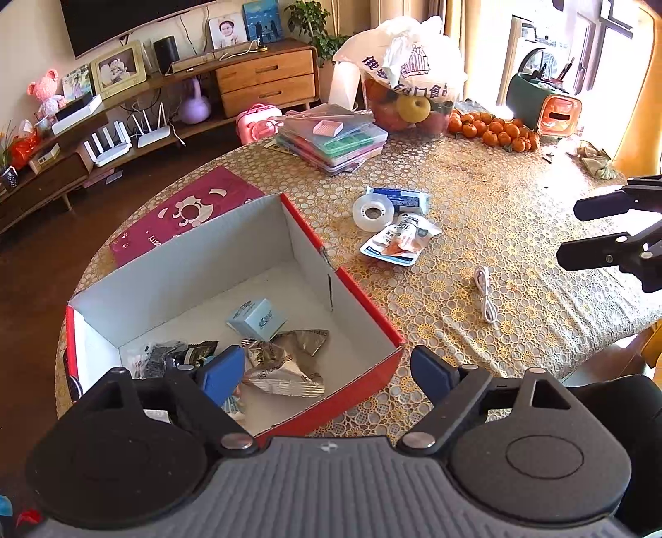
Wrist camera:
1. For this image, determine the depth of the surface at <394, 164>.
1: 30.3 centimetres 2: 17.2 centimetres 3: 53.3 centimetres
3
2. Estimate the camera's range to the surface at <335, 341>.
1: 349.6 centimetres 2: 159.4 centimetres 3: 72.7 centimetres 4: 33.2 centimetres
4
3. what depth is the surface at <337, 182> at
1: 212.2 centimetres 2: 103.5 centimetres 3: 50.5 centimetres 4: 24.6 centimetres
3
